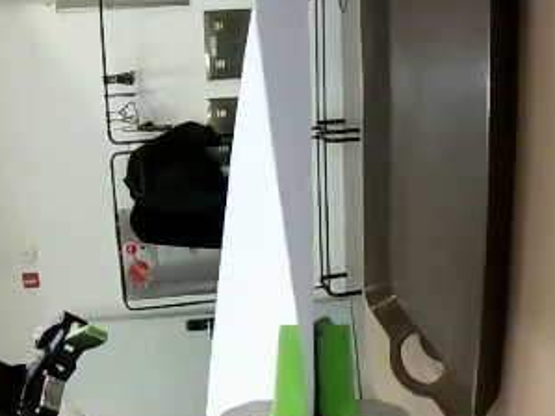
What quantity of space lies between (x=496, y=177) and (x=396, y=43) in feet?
0.838

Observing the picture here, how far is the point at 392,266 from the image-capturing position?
71.5 cm

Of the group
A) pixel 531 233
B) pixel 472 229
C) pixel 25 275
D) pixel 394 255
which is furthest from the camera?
pixel 25 275

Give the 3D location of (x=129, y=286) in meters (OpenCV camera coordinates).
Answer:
(-1.020, 0.546, 4.512)

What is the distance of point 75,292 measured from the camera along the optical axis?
14.535 ft

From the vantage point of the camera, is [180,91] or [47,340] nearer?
[47,340]

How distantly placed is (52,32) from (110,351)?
86.84 inches

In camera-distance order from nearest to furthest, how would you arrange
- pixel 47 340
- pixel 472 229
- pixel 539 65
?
pixel 539 65, pixel 472 229, pixel 47 340

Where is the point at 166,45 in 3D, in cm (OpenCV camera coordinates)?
(-70.5, -101.0, 407.6)

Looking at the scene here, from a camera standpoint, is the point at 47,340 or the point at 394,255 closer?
the point at 47,340

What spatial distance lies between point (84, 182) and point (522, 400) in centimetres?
406.5

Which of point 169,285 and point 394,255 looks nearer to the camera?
point 394,255

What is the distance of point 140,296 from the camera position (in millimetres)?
4540

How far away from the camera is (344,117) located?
14.047ft

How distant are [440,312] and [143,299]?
4.136 m

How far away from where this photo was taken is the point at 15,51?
156.56 inches

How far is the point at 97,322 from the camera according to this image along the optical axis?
14.695 feet

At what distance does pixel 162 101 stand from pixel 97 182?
26.88 inches

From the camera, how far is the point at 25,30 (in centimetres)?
395.3

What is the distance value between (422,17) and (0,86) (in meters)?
3.996

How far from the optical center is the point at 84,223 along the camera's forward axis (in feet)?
14.140

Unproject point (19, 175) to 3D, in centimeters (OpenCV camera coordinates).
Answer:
(-169.6, -19.6, 417.7)

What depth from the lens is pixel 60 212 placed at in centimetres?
427.3
